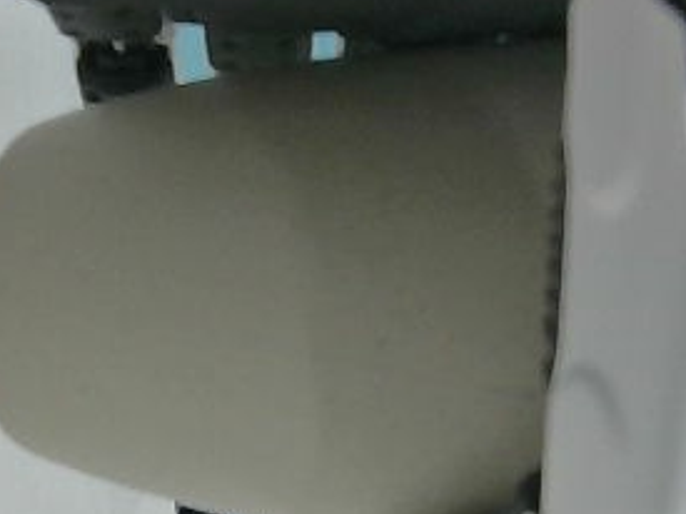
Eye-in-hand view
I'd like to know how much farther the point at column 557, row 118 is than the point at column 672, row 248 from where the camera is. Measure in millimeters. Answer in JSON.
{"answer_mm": 32}
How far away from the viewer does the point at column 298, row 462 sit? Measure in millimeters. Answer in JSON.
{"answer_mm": 122}
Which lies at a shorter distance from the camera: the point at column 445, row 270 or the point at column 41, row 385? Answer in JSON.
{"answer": "point at column 445, row 270"}
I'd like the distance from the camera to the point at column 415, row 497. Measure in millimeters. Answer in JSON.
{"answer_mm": 116}
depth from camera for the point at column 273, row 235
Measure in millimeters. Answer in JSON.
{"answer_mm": 122}
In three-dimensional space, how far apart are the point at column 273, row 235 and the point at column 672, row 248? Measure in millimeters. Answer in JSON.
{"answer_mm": 50}
